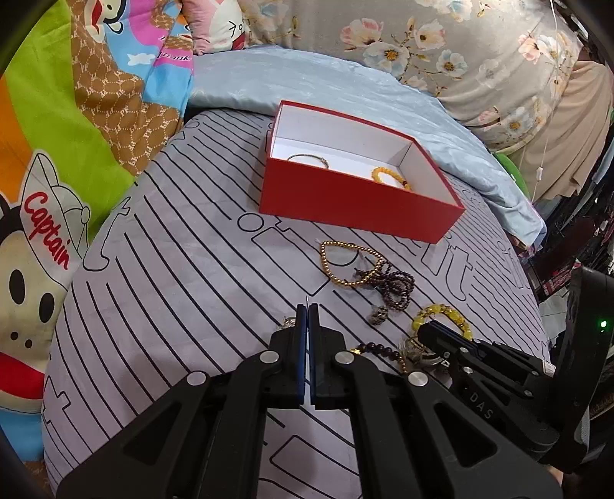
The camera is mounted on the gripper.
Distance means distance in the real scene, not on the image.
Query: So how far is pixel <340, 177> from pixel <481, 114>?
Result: 51.7 in
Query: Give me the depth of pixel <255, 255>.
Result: 8.0 in
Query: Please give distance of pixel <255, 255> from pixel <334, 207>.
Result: 3.5 in
